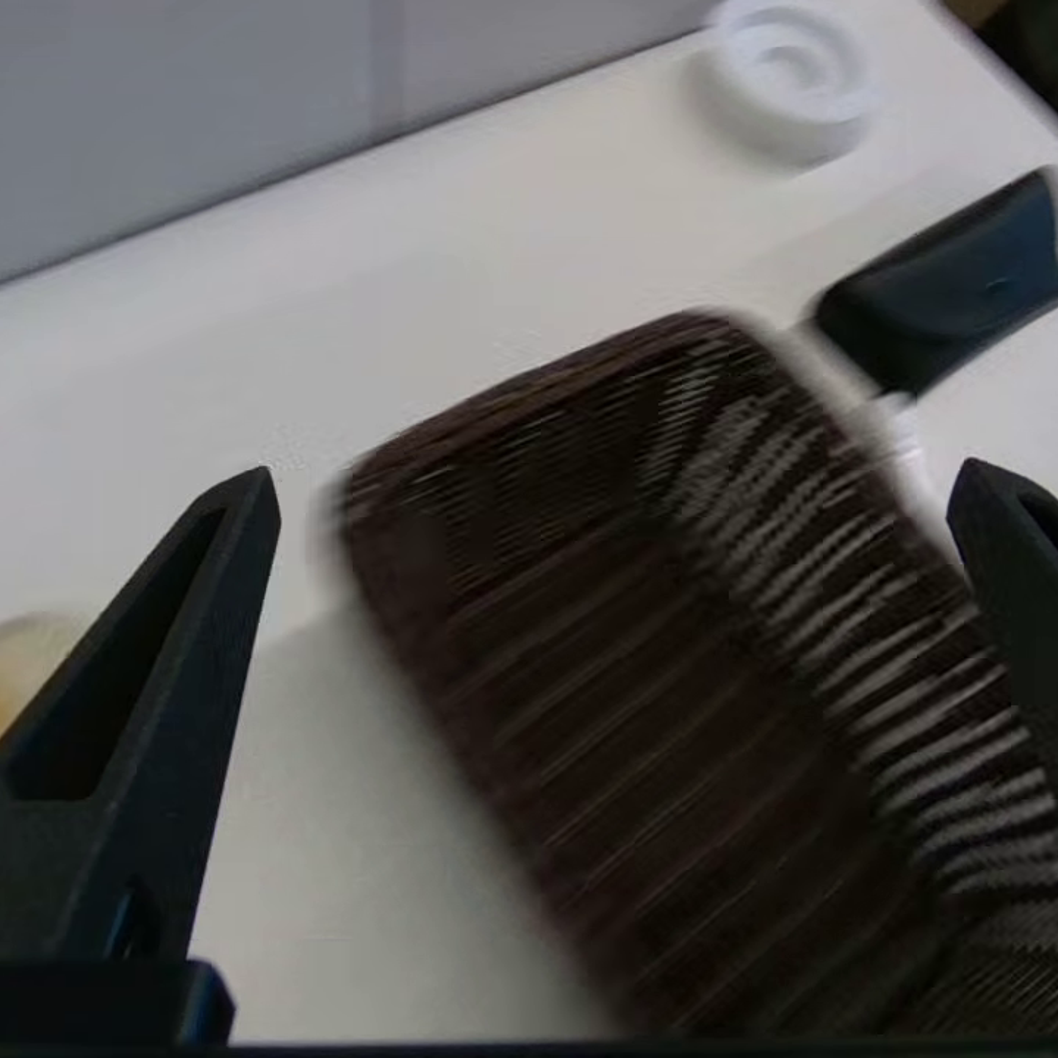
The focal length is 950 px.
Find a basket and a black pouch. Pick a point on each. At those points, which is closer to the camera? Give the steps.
Basket: pixel (675, 612), depth ≈ 42.0 cm
Black pouch: pixel (969, 281), depth ≈ 49.8 cm
Compare the depths: 42.0 < 49.8
Closer to the camera: basket
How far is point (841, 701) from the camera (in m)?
0.394
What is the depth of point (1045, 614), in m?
0.104
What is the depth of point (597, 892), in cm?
36.5
